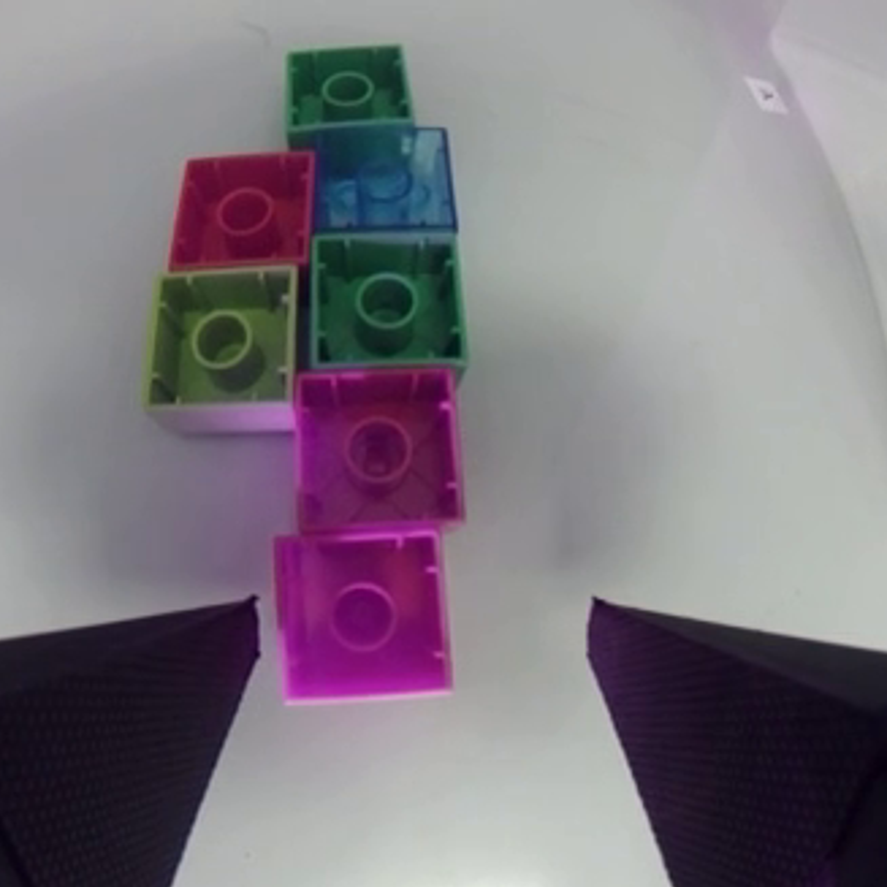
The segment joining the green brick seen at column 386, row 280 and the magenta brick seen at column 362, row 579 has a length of 62 millimeters.
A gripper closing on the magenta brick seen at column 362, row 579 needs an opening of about 31 millimeters.
